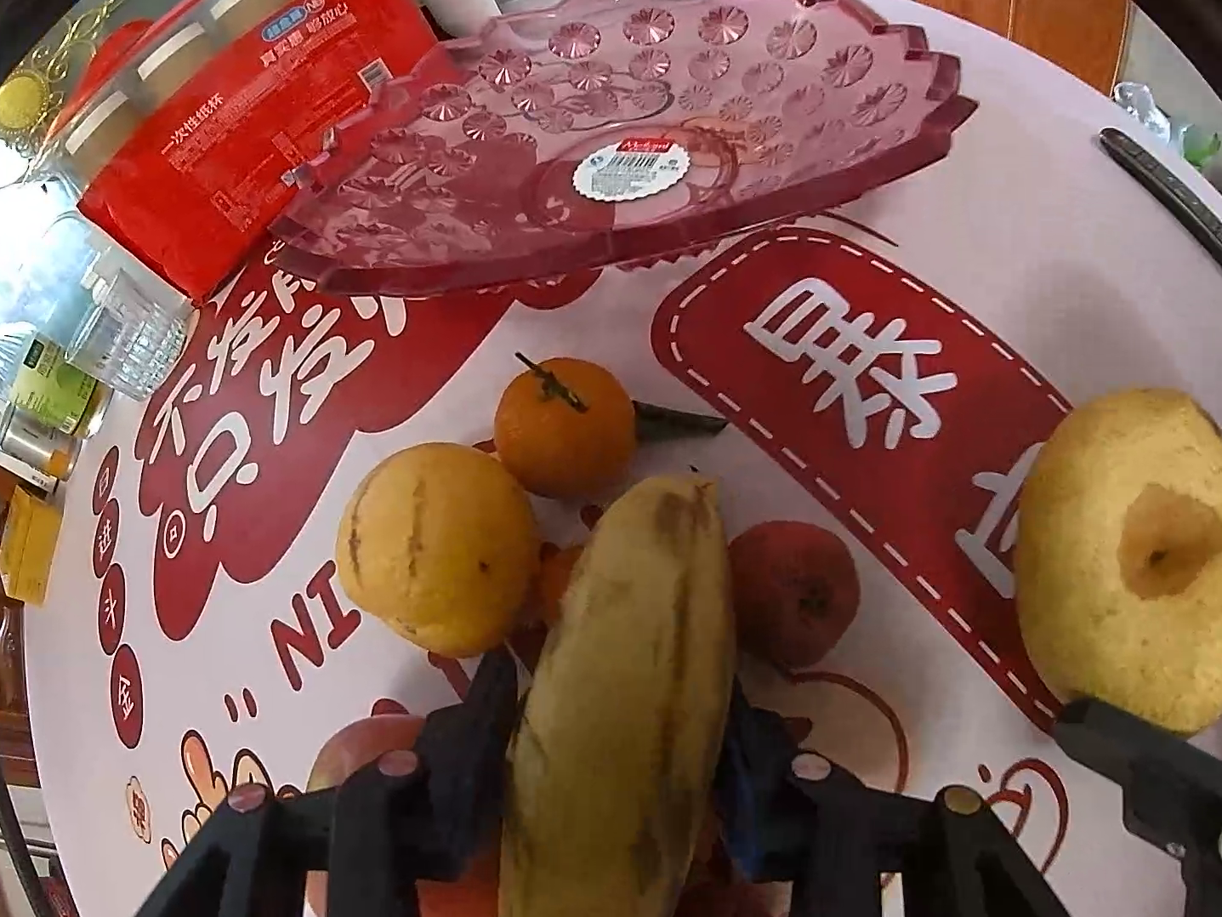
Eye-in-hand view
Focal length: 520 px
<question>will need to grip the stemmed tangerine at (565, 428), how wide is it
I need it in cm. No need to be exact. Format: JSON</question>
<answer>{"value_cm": 4}</answer>
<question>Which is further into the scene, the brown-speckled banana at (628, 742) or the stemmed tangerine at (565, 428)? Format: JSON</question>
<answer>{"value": "stemmed tangerine"}</answer>
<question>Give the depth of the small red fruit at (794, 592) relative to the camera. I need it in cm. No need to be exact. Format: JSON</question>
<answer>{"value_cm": 11}</answer>
